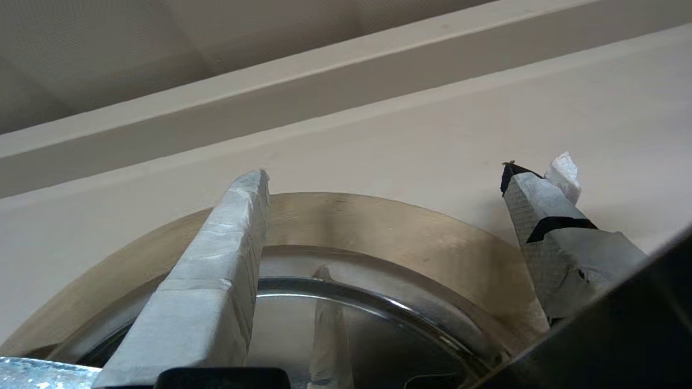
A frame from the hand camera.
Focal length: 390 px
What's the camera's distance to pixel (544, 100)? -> 0.162 m.
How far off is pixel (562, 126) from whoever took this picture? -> 0.157 m.
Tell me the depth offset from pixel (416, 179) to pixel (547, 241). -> -0.092 m.
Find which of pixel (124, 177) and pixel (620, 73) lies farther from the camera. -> Pixel (124, 177).
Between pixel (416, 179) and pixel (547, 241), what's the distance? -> 0.094 m.
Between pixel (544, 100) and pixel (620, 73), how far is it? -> 0.034 m.
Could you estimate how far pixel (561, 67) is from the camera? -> 0.167 m.
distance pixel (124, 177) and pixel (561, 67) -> 0.207 m.
